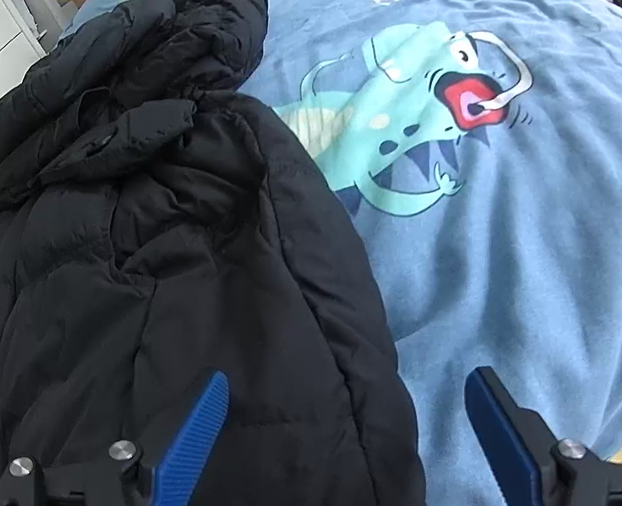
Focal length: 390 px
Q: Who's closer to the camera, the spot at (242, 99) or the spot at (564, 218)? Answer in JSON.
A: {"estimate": "spot at (564, 218)"}
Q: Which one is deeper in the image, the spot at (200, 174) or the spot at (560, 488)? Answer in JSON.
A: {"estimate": "spot at (200, 174)"}
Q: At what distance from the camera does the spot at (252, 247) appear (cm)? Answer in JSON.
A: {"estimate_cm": 17.9}
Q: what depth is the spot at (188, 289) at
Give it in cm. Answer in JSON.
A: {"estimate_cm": 19.5}
